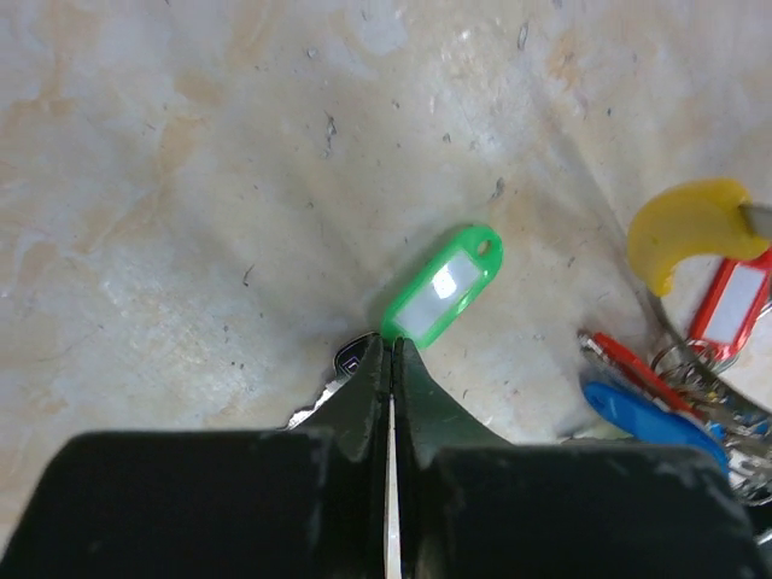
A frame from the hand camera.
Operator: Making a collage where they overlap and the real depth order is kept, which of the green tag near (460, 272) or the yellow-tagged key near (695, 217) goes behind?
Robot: the green tag
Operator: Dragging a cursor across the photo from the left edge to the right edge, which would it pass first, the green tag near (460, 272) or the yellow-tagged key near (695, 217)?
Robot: the green tag
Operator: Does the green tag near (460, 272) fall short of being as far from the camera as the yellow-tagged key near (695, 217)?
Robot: no
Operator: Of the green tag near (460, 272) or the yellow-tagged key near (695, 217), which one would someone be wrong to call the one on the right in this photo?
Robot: the green tag
